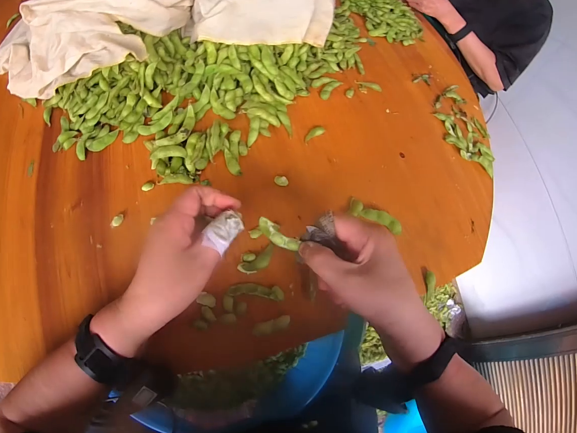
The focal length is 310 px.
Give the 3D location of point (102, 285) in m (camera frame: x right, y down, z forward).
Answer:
(-0.194, 0.078, 0.280)

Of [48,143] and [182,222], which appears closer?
[182,222]

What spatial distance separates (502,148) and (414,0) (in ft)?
2.10

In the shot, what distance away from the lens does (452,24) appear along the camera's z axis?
24.06 inches

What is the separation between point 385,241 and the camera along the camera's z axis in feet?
0.83

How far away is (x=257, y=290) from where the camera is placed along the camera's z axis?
0.31 metres

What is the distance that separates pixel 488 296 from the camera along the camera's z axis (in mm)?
1059

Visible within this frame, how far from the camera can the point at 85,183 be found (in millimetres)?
312

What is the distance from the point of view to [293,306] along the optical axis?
317mm

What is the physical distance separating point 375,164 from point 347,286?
22.6cm

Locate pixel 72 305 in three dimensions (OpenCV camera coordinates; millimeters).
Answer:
(-223, 101, 260)

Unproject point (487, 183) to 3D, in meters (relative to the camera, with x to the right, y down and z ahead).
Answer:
(0.339, -0.047, 0.450)

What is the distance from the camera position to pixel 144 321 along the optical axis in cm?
21.5

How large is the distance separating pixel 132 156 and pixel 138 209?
0.07 metres

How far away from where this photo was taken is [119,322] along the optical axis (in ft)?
0.69

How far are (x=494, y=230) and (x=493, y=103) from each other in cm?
48.1

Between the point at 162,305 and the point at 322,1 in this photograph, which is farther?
the point at 322,1

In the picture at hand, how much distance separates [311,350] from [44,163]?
0.49 meters

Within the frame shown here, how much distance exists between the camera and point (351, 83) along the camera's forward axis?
17.79 inches

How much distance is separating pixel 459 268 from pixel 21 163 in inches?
24.05

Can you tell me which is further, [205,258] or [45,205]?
[45,205]

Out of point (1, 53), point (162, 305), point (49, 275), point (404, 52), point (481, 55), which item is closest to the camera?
point (162, 305)

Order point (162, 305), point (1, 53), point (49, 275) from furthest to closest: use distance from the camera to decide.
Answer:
point (1, 53) > point (49, 275) > point (162, 305)
